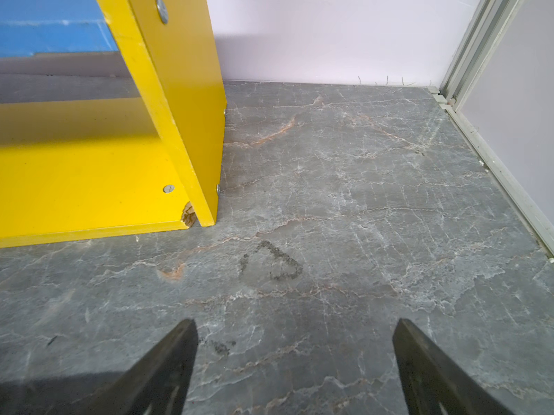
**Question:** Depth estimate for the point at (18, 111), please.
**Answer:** I'd estimate 0.310 m.

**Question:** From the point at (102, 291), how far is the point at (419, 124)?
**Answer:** Approximately 0.375 m.

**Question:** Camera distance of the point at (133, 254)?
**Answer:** Looks like 0.199 m.

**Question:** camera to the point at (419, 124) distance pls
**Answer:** About 0.296 m.

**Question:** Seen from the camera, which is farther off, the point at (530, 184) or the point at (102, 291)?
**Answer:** Probably the point at (530, 184).

